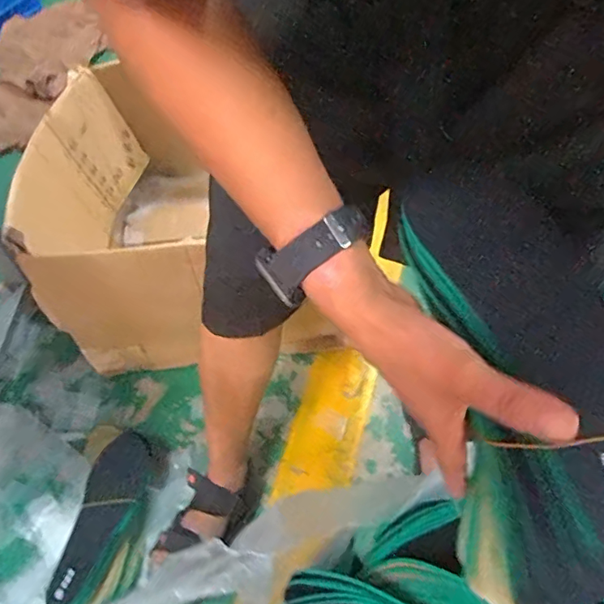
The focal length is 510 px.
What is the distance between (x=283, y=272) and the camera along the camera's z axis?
0.966ft

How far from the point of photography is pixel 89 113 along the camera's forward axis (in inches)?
44.68

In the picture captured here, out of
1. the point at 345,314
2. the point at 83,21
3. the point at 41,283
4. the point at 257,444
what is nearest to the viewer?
the point at 345,314

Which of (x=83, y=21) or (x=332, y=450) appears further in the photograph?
(x=83, y=21)

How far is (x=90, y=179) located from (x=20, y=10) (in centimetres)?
131.9

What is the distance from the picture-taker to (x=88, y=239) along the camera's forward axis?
112.0 centimetres

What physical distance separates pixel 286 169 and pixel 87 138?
3.287 feet

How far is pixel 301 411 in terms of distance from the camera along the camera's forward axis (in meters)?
0.934

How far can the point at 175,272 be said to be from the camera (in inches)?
32.88

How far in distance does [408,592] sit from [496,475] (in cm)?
28.0

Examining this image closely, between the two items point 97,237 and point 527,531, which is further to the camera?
point 97,237

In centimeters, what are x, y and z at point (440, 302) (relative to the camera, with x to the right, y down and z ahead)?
(8.5, 0.0, 30.9)

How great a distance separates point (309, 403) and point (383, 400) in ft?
0.454

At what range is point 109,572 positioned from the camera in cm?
72.2

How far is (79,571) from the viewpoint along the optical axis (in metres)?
0.701

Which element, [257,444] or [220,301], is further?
[257,444]

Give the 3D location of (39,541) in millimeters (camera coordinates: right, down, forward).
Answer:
(-418, 382, 799)

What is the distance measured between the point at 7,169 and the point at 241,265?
1.283 meters

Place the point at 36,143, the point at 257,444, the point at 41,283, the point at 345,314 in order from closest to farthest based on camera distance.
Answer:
the point at 345,314 < the point at 41,283 < the point at 257,444 < the point at 36,143

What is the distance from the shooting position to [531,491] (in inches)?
11.20

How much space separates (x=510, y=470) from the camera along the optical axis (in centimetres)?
29.5

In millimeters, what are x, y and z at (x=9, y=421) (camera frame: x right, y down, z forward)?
(-541, 220, 930)

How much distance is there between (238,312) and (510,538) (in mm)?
373
